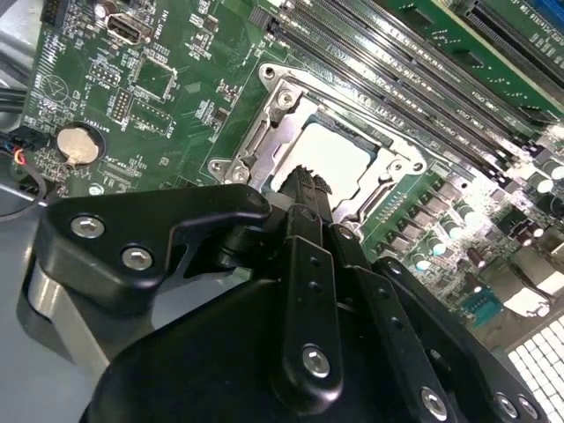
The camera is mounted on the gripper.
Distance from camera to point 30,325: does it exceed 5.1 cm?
yes

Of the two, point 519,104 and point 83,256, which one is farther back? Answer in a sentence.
Point 519,104 is the more distant one.

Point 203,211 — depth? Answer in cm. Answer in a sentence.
Point 203,211 sits about 9 cm away.

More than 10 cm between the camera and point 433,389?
no

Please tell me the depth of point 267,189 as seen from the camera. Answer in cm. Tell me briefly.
Depth: 19 cm.

